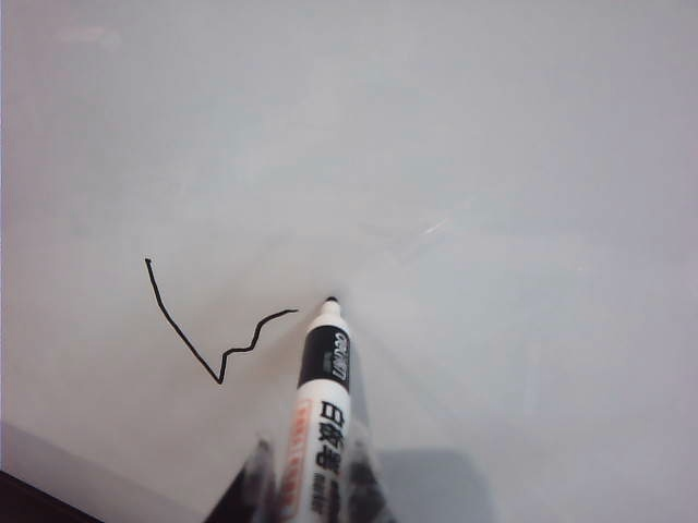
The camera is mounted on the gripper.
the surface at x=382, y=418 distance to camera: 0.20 m
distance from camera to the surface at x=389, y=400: 0.20 m
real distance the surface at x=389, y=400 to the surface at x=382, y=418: 0.01 m
